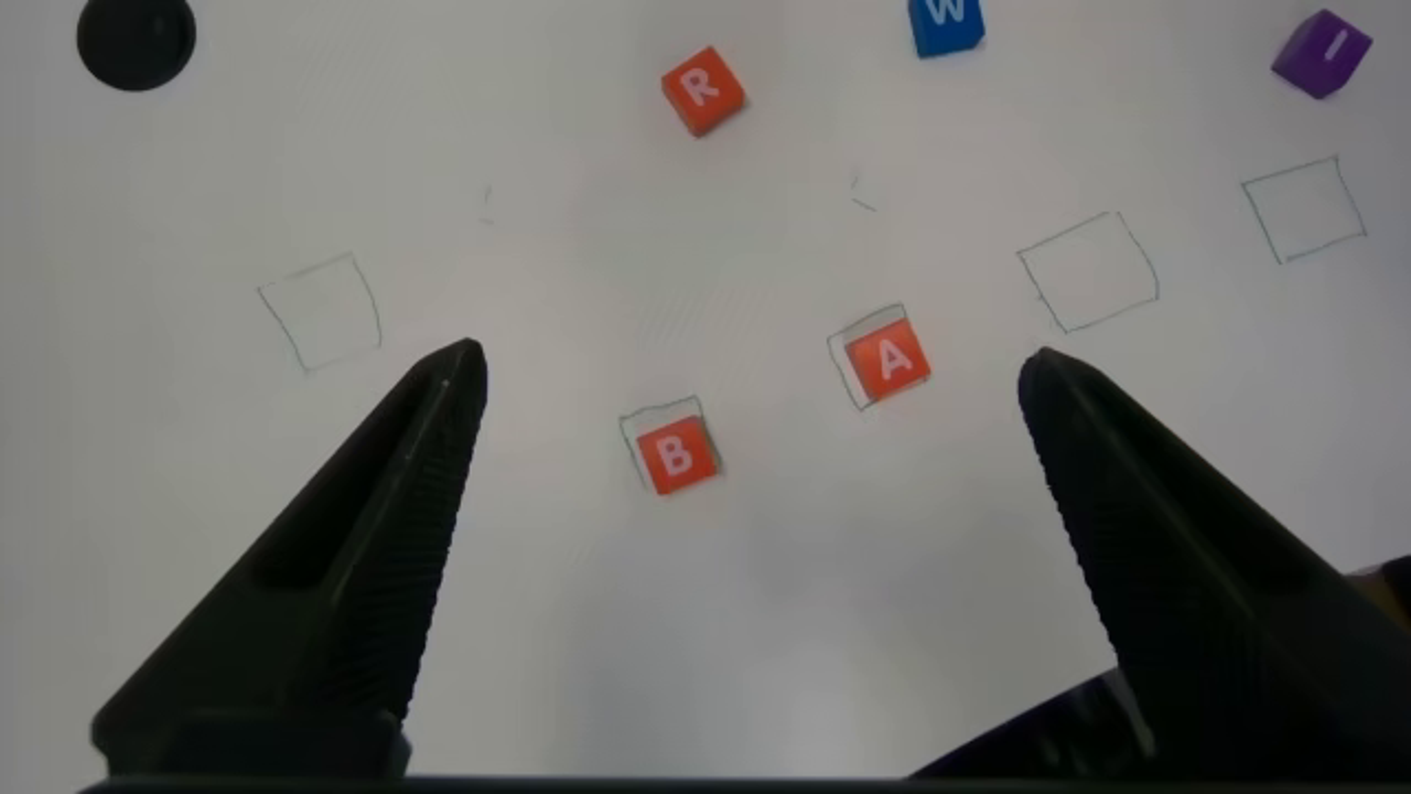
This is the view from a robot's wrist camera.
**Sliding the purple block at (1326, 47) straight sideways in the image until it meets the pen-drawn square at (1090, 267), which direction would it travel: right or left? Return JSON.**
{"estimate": "left"}

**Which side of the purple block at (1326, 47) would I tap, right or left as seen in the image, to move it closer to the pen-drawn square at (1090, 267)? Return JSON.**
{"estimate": "right"}

